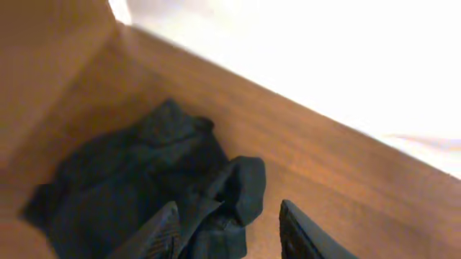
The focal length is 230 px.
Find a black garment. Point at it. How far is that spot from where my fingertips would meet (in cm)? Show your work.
Where the fingertips would meet: pixel (228, 212), depth: about 9.5 cm
Black garment: pixel (137, 194), depth: about 35.2 cm
Ahead = object depth - fingertip depth = 35.2 - 9.5 = 25.7 cm
Right of the fingertips: about -14.1 cm
Down from the fingertips: about 6.4 cm
Total distance = sqrt(ahead^2 + right^2 + down^2) = sqrt(25.7^2 + (-14.1)^2 + 6.4^2) = 30.0 cm
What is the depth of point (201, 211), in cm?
32.8
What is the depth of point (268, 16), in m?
0.35
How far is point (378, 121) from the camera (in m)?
0.46
